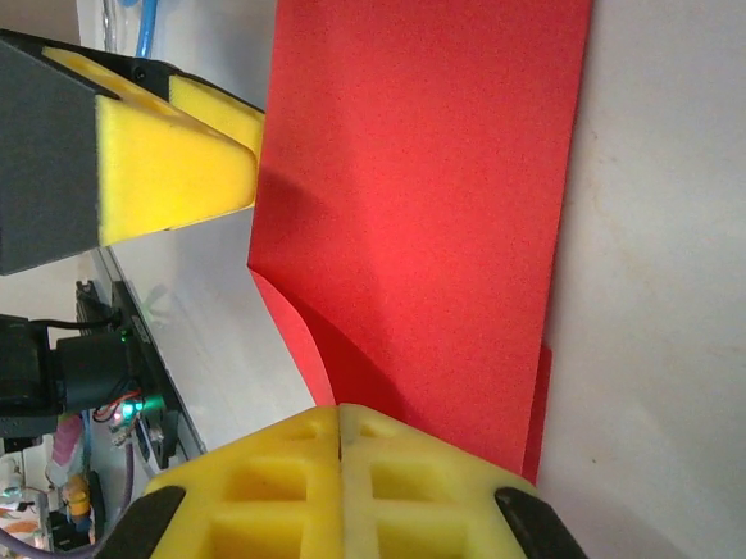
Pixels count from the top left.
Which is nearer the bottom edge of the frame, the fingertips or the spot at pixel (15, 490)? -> the spot at pixel (15, 490)
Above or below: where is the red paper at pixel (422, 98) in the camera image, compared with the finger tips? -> above
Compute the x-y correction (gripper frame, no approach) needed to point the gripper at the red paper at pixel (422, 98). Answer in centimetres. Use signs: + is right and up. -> (2.1, 4.9)
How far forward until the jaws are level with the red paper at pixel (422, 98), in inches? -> 2.7
